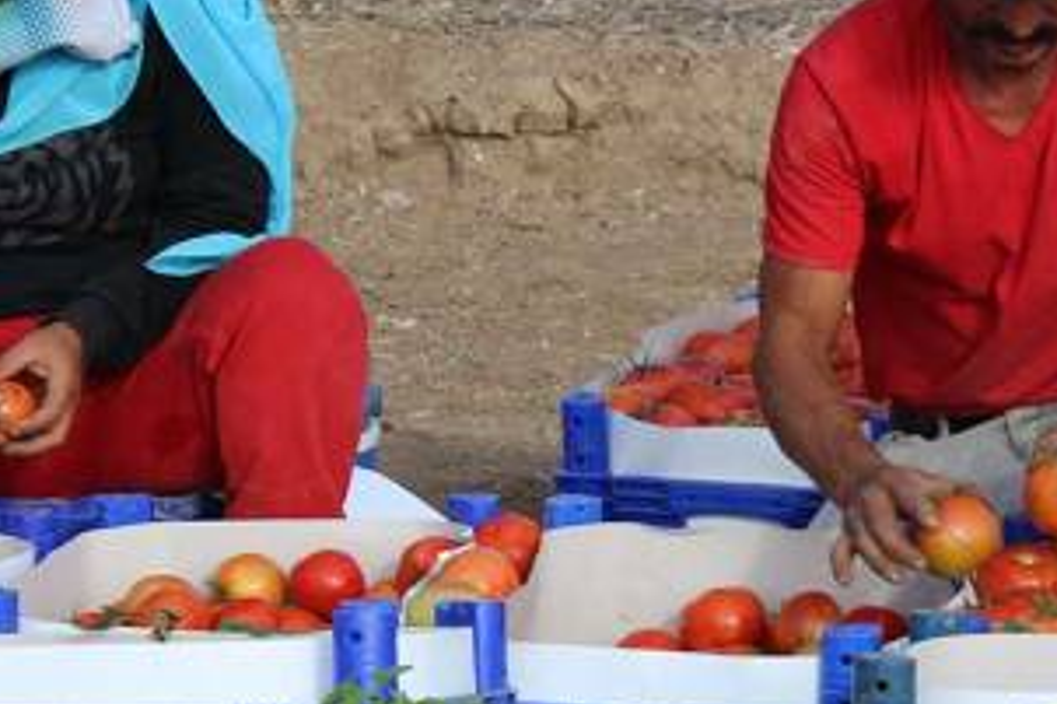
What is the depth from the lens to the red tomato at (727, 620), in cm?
939.8
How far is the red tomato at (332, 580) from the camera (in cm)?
973.8
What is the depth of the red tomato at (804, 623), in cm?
936.7
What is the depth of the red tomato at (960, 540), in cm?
915.6
